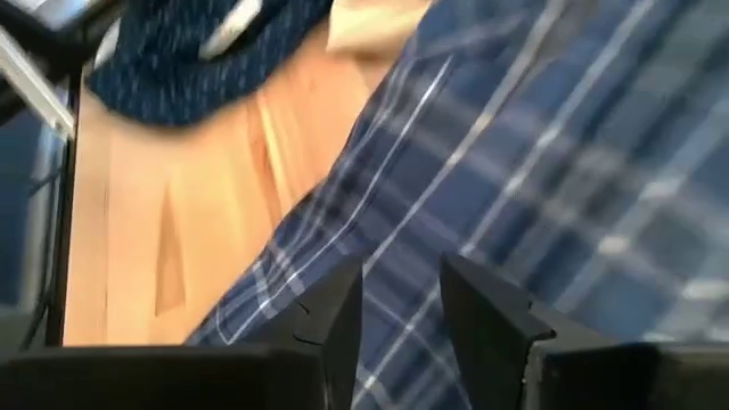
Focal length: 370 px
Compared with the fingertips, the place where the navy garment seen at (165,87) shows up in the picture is higher.
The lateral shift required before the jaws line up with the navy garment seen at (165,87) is 200 millimeters to the left.
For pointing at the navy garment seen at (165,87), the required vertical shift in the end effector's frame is up.
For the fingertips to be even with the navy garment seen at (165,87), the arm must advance 263 millimeters.
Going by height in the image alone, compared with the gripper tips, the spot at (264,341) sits lower.
